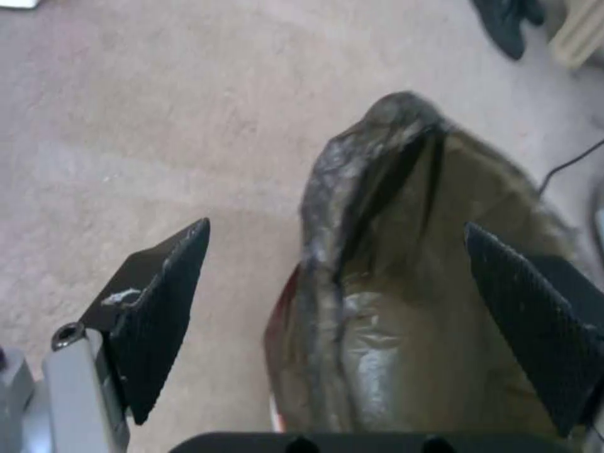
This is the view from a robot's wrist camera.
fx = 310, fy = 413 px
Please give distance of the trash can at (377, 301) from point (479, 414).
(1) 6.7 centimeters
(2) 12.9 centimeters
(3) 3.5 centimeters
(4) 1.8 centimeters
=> 2
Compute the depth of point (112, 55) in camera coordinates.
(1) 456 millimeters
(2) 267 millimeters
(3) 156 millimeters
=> 1
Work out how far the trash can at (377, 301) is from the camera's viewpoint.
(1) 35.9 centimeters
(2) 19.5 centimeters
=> 1
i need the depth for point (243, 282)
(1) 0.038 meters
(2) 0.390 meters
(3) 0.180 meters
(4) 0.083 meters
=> 2
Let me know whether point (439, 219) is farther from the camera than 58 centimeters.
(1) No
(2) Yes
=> 1
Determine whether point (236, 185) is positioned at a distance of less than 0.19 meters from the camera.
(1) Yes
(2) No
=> 2
